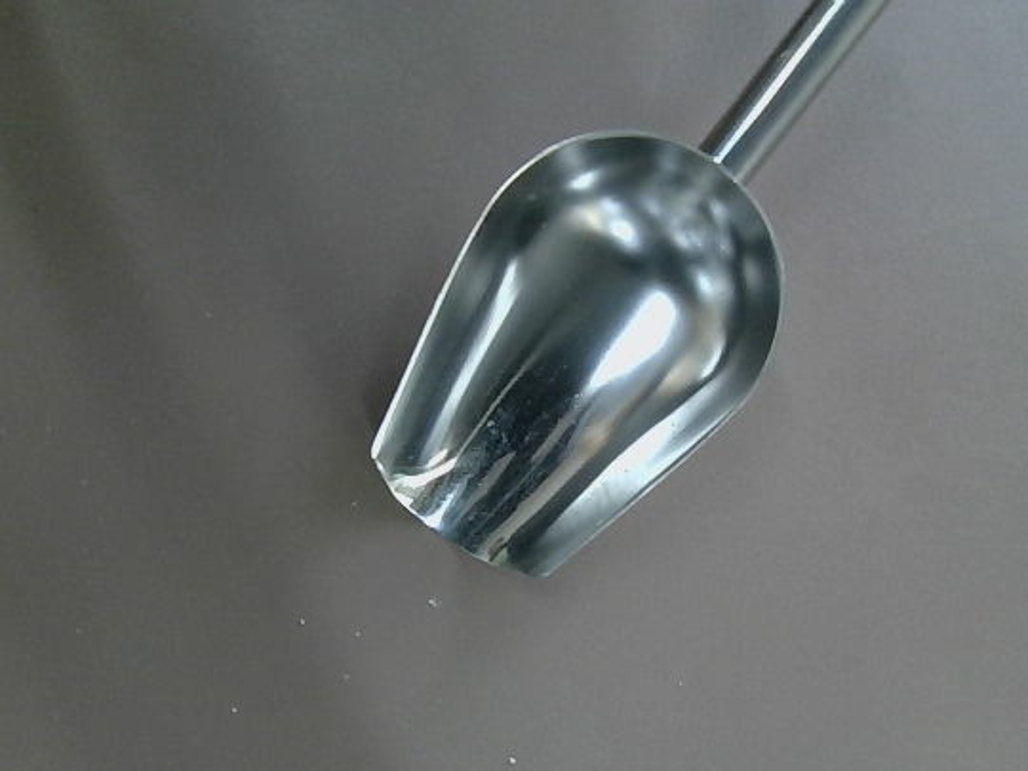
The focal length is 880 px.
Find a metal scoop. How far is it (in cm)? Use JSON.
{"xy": [598, 332], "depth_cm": 27.4}
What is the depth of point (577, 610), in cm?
30.9
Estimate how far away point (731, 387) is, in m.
0.275
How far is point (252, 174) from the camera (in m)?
0.286
